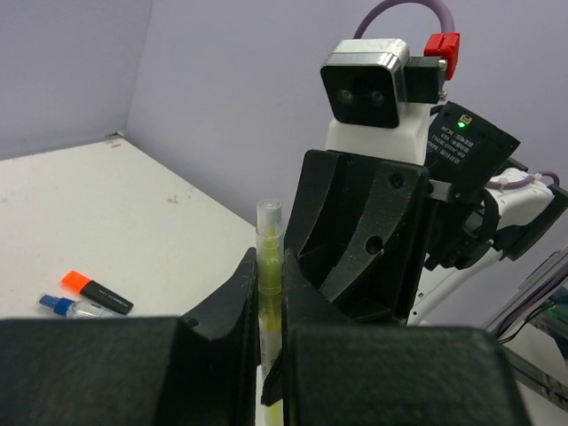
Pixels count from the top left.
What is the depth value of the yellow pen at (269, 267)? 13.2 cm
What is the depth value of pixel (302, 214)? 18.6 cm
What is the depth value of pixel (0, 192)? 59.1 cm
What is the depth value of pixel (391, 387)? 3.1 cm
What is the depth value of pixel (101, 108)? 84.7 cm
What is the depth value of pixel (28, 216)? 57.6 cm
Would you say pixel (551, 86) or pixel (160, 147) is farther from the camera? pixel (160, 147)
